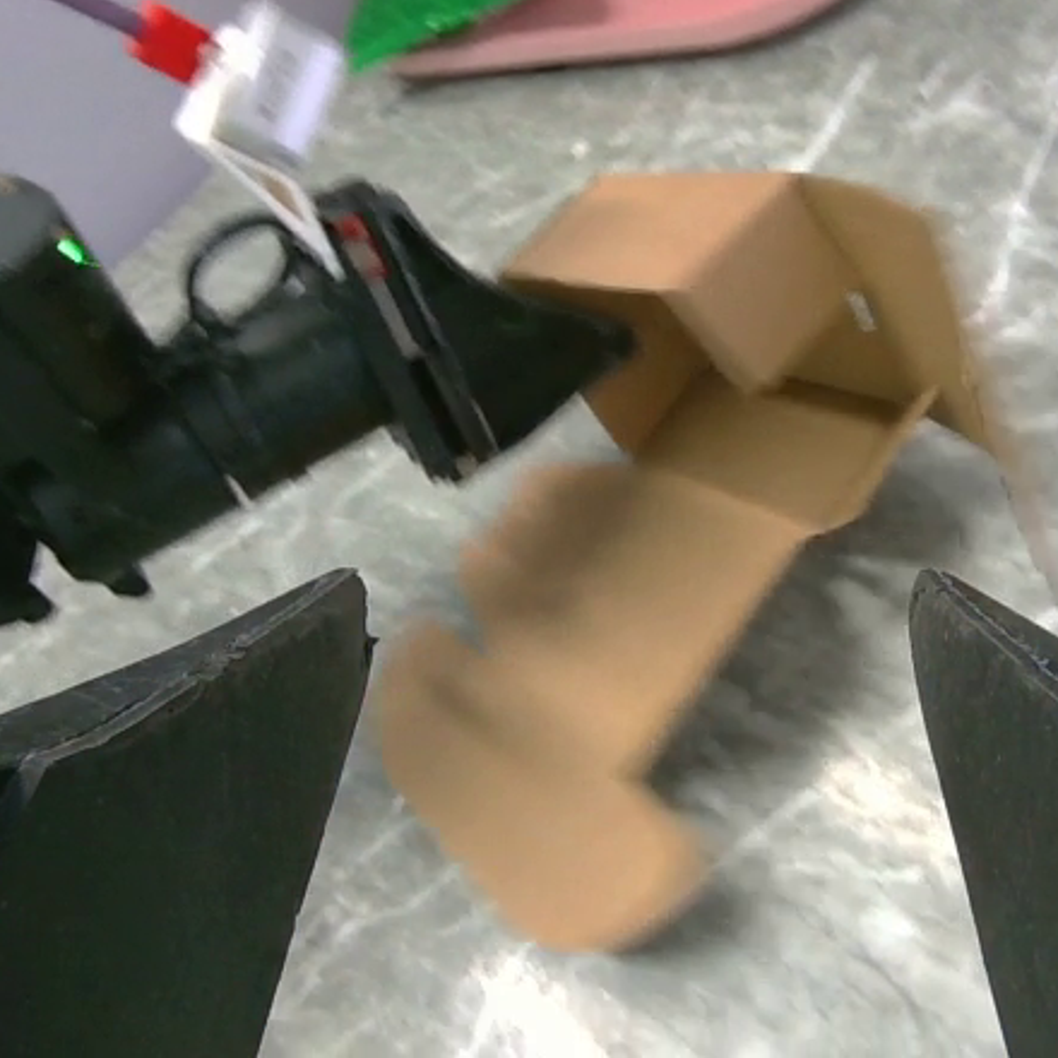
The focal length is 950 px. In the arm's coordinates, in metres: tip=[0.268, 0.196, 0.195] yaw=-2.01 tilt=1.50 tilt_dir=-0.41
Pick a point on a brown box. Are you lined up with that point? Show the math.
Brown box: at (787, 301)
Where the gripper would land, going straight down: (879, 862)
Offset right in the picture ≈ 0.009 m, ignoring height (the point only appears left of the landing spot because of the viewpoint)
Offset up in the picture ≈ 0.142 m
Picture right, in the arm's axes = (cos(yaw), sin(yaw)) = (cos(-2.01), sin(-2.01)) = (-0.425, -0.905)
Picture up, in the arm's axes = (-sin(yaw), cos(yaw)) = (0.905, -0.425)
Move = offset right * picture right + offset up * picture up = 0.009 * (-0.425, -0.905) + 0.142 * (0.905, -0.425) = (0.125, -0.068) m
Target = tip + move = (0.268, 0.196) + (0.125, -0.068) = (0.393, 0.128) m
Length of the move = sqrt(0.125^2 + (-0.068)^2) = 0.142 m
Lined up (within 0.02 m)? 0.142 >= 0.02, so no
